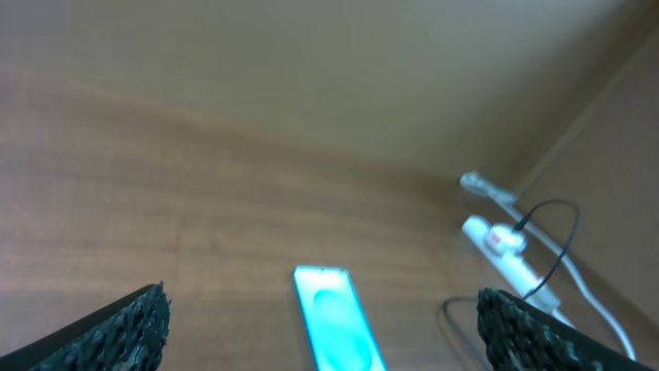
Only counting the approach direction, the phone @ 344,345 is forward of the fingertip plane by 14.1 cm.
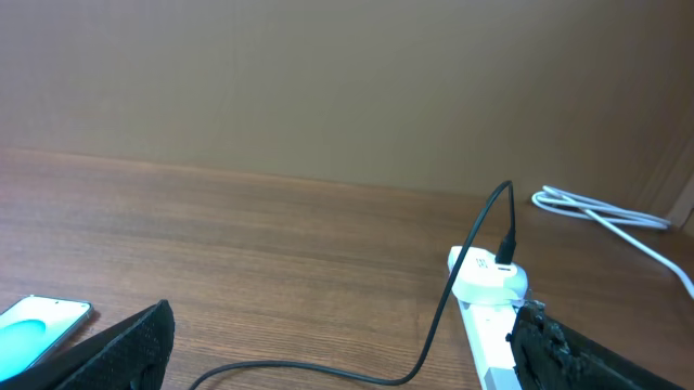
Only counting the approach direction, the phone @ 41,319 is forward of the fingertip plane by 15.5 cm.
